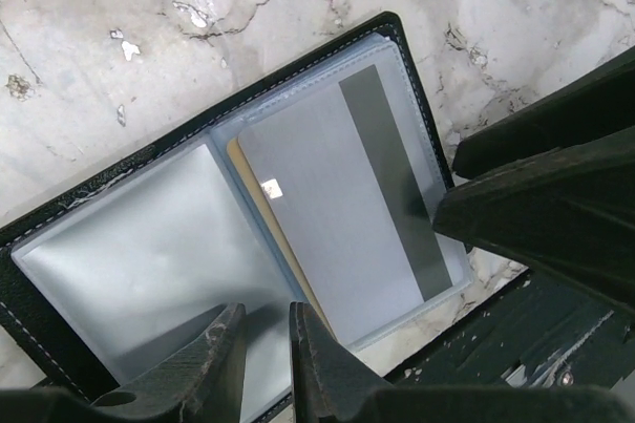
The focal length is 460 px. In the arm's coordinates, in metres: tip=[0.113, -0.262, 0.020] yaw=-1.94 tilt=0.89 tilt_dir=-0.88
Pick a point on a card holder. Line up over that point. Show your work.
Card holder: pixel (267, 210)
Going straight down, the gripper lands at: (265, 310)
Error right in the picture ≈ -0.001 m
Error up in the picture ≈ 0.034 m
Picture right, in the arm's axes = (cos(yaw), sin(yaw)) = (cos(-1.94), sin(-1.94)) = (-0.361, -0.933)
Picture up, in the arm's axes = (-sin(yaw), cos(yaw)) = (0.933, -0.361)
Move = error right × picture right + error up × picture up = -0.001 × (-0.361, -0.933) + 0.034 × (0.933, -0.361) = (0.032, -0.011) m
Goal = tip + move = (0.113, -0.262) + (0.032, -0.011) = (0.145, -0.273) m
Length of the move = √(0.032² + (-0.011)²) = 0.034 m
Lined up already (within 0.02 m)? 0.034 ≥ 0.02, so no
